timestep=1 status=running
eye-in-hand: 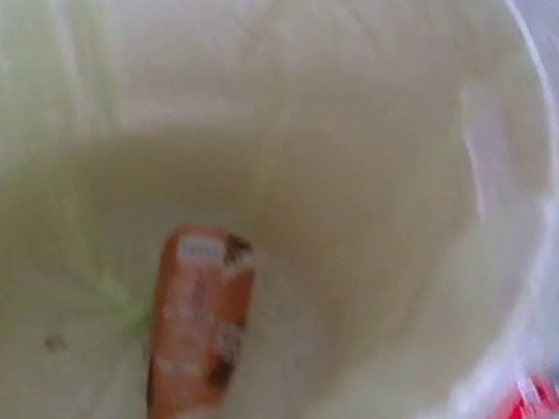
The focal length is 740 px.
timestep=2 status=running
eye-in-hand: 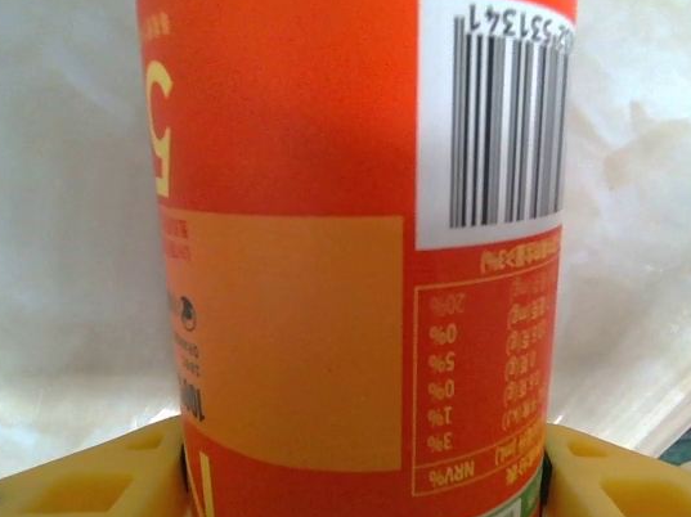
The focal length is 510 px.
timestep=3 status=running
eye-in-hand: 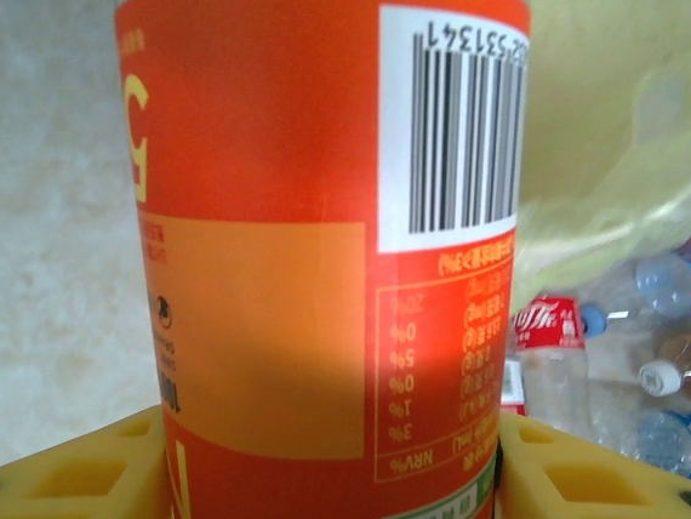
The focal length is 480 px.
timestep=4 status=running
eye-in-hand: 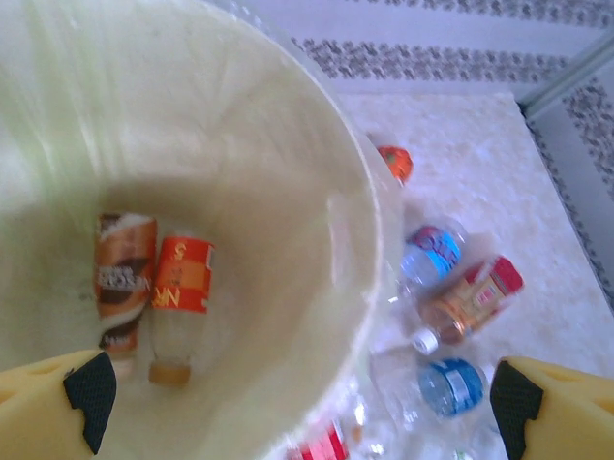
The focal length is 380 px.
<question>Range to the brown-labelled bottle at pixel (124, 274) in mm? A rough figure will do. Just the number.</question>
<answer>363</answer>
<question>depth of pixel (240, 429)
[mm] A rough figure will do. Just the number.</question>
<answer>158</answer>
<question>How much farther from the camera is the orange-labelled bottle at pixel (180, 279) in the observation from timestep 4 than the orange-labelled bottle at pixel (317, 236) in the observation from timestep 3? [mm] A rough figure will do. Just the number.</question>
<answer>334</answer>
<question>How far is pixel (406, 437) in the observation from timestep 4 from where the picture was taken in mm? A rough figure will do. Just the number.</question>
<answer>472</answer>
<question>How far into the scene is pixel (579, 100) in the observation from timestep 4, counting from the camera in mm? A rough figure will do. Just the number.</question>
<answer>738</answer>
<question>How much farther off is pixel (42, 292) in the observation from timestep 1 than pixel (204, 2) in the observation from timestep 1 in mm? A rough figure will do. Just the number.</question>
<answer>118</answer>
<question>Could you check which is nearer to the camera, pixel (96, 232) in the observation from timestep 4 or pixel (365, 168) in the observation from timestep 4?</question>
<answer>pixel (365, 168) in the observation from timestep 4</answer>
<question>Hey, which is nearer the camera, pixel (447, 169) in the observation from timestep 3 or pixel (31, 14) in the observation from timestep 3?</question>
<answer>pixel (447, 169) in the observation from timestep 3</answer>
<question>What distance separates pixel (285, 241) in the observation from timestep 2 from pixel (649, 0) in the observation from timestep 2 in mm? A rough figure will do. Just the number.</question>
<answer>101</answer>
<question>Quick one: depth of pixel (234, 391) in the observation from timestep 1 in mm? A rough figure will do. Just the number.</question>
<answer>459</answer>
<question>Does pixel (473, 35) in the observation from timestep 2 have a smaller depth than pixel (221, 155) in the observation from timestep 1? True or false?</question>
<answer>True</answer>
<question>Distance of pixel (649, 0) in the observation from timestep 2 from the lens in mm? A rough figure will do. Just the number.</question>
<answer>104</answer>
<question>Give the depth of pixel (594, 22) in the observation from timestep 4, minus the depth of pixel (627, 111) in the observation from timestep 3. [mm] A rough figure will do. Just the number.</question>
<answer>362</answer>
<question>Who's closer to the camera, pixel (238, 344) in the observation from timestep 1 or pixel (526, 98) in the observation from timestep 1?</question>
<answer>pixel (526, 98) in the observation from timestep 1</answer>
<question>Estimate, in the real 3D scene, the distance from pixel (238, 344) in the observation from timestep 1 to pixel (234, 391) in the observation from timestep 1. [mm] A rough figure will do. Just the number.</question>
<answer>36</answer>
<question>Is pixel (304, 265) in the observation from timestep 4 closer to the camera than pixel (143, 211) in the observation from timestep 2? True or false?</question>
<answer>False</answer>
